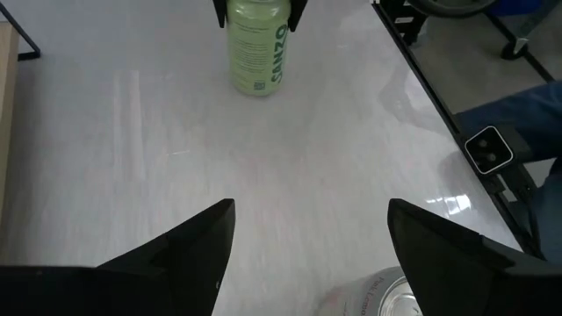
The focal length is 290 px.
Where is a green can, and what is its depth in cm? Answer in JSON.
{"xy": [258, 17], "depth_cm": 26.1}
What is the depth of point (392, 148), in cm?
34.0
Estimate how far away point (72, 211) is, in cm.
26.5
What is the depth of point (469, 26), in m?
1.881
